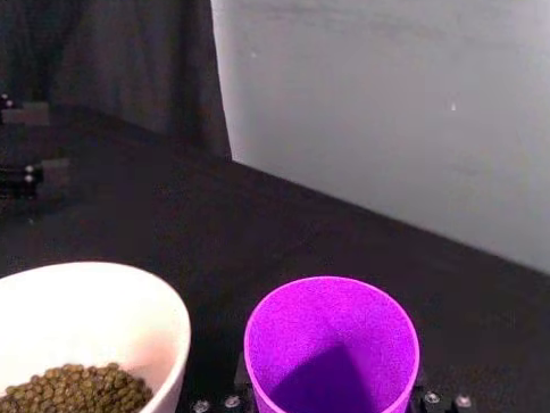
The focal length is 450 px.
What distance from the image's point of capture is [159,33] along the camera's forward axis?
835mm

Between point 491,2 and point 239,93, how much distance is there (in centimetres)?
51.8

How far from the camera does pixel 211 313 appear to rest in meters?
0.347

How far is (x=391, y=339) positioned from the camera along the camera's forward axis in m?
0.151

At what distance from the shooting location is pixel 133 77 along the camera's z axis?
867 mm

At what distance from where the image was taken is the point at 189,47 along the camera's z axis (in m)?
0.828

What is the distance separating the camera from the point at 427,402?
5.36 inches

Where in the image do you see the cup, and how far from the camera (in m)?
(332,370), 0.167 m

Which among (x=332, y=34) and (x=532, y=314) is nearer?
(x=532, y=314)

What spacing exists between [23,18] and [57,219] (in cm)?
45.4

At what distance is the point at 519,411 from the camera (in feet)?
0.858

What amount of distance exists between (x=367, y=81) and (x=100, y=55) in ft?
1.603

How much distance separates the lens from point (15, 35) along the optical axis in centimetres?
73.8

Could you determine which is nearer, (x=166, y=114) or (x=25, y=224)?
(x=25, y=224)

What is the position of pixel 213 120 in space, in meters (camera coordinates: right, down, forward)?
(-0.118, -0.166, 0.867)

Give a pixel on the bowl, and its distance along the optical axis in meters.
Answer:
(106, 305), 0.265 meters

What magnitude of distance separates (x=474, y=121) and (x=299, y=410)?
59.7 cm

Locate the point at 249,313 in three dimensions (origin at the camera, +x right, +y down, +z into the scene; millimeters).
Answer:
(-19, 82, 344)

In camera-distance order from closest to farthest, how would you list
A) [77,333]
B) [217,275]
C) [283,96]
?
[77,333]
[217,275]
[283,96]
